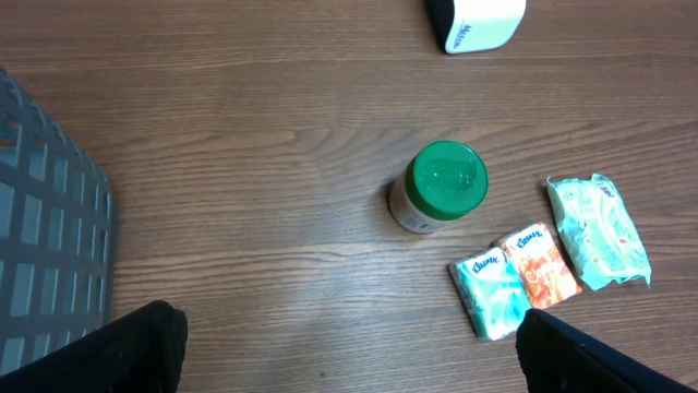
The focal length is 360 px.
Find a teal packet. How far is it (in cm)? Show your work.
Location: (600, 236)
Edge pixels: (577, 180), (617, 281)
Apparent size = sqrt((617 - 577)^2 + (281 - 180)^2) = 109 px
Physical size ≈ 10.8 cm
Distance = focal length * physical size / apparent size = 360 * 10.8 / 109 = 35.7 cm
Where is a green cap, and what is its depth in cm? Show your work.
Location: (447, 183)
Edge pixels: (418, 209), (475, 153)
Apparent size = sqrt((475 - 418)^2 + (209 - 153)^2) = 80 px
Physical size ≈ 6.9 cm
Distance = focal length * physical size / apparent size = 360 * 6.9 / 80 = 31.1 cm
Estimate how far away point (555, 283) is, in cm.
33.3
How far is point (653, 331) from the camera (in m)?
0.366
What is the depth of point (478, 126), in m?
0.408
